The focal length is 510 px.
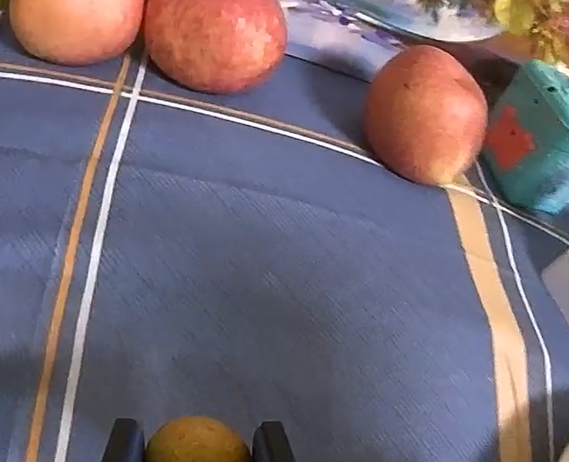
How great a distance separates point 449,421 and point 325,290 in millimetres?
82

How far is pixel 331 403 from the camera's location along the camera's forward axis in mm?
192

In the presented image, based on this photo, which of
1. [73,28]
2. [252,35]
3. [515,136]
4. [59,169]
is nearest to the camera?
[59,169]

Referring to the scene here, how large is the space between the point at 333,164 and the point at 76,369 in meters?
0.174

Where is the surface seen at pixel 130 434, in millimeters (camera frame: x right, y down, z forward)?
(-34, 45, 104)

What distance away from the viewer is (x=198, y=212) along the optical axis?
220 mm

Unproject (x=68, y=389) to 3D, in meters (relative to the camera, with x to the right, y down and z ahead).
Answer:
(-0.072, 0.053, 0.156)

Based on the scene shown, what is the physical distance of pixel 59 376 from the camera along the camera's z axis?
6.18 inches

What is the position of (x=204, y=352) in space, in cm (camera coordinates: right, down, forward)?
(-2.9, 4.5, 18.4)

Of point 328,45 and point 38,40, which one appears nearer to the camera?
point 38,40

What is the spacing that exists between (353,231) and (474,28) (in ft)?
0.648

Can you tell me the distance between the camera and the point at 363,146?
0.301 metres

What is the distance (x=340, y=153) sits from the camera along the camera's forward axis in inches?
11.26

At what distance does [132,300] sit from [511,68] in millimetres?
327

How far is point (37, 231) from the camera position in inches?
7.29

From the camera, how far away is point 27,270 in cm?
17.4

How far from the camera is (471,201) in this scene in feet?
1.037

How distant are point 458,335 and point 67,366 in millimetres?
180

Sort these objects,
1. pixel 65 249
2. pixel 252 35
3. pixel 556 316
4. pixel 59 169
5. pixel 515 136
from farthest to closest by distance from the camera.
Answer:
pixel 515 136 → pixel 556 316 → pixel 252 35 → pixel 59 169 → pixel 65 249

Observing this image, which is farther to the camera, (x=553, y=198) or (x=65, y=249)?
(x=553, y=198)

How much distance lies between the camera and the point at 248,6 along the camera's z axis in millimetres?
247

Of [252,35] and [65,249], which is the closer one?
[65,249]

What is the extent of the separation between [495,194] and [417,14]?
13.2cm
